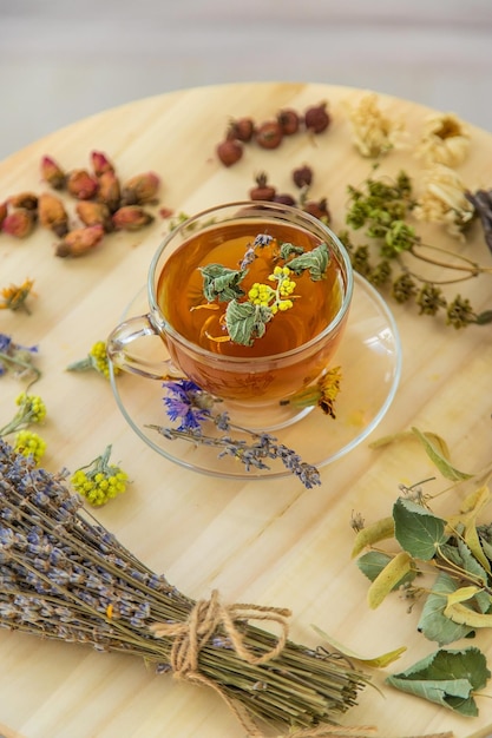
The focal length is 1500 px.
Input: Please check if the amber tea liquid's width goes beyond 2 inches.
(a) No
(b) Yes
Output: (b)
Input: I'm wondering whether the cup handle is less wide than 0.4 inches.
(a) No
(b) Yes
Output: (a)
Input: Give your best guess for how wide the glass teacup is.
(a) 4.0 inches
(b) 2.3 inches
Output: (a)
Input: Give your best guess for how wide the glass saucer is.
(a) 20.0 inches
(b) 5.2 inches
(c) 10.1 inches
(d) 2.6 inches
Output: (b)
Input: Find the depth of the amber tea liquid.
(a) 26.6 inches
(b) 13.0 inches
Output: (a)
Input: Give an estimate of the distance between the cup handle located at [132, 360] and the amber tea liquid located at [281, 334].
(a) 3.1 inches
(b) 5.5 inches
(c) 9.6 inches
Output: (a)
